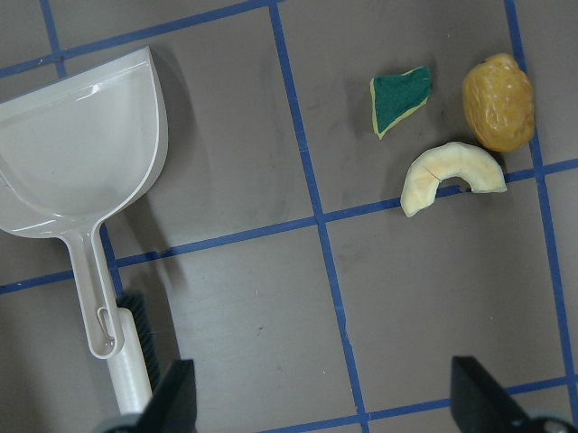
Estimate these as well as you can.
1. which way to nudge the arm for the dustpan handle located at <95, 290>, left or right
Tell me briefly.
From the hand's current position, the dustpan handle located at <95, 290> is to the left.
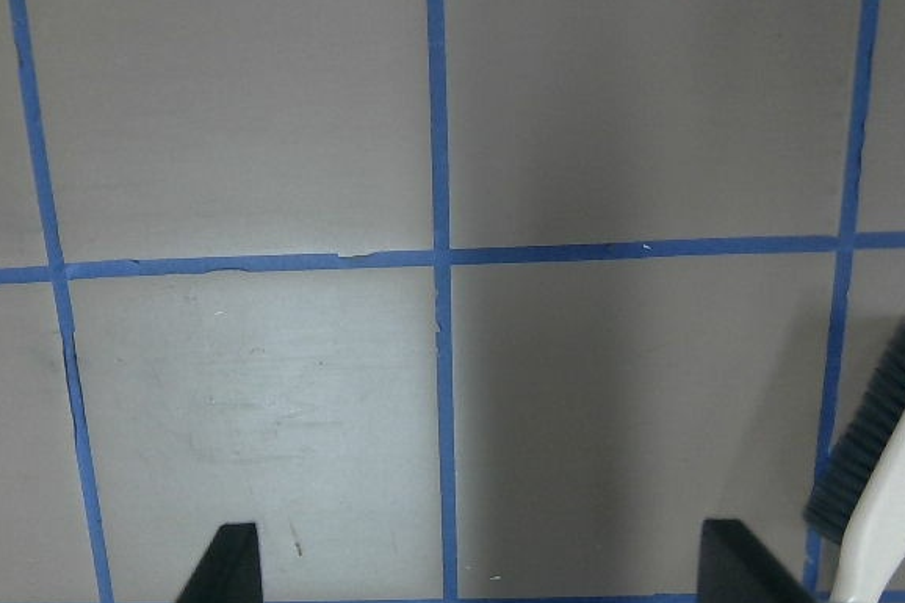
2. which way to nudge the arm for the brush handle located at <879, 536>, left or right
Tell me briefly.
From the hand's current position, the brush handle located at <879, 536> is to the right.
